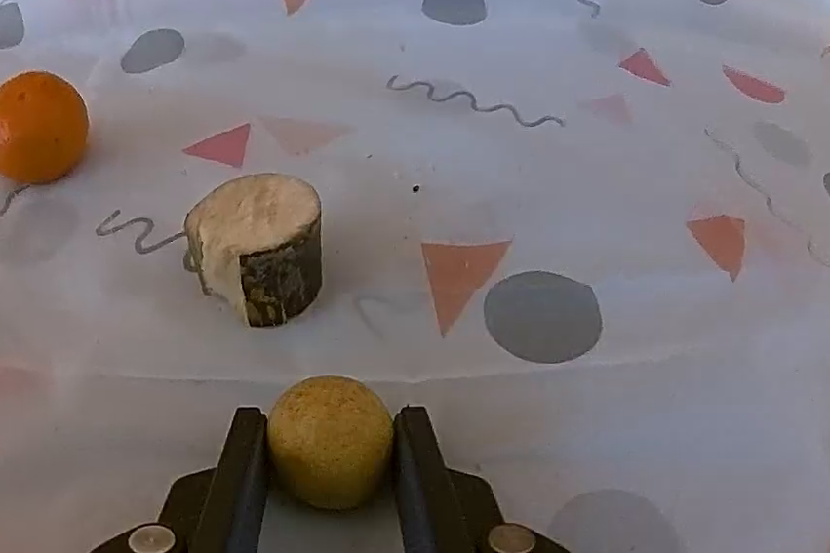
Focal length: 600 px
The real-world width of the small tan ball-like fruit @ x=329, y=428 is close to 2.3 cm.
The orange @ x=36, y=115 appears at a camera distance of 17.4 cm.
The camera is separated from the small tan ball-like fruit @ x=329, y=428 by 10.5 cm.
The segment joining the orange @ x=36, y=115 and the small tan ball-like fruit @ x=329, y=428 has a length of 14.1 cm.
